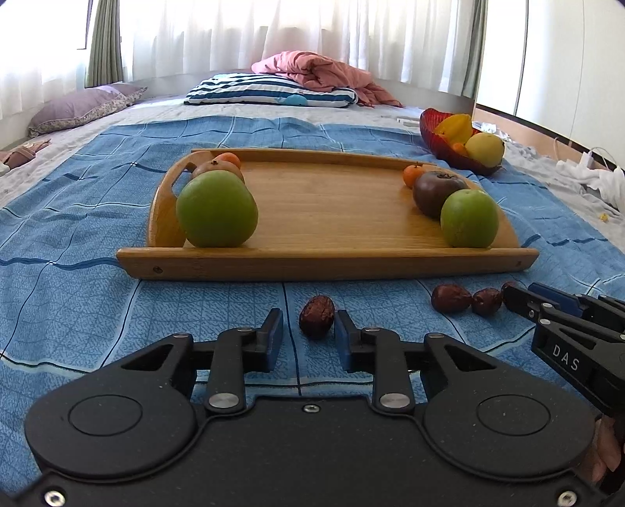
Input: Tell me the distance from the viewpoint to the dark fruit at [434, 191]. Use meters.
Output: 0.29 meters.
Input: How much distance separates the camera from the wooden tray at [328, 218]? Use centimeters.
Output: 28 centimeters.
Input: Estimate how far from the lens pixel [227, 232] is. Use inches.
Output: 8 inches.
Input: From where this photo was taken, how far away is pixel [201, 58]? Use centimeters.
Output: 133 centimeters.
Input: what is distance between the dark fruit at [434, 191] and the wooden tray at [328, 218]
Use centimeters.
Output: 12 centimeters.
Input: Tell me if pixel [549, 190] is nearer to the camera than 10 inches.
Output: No.
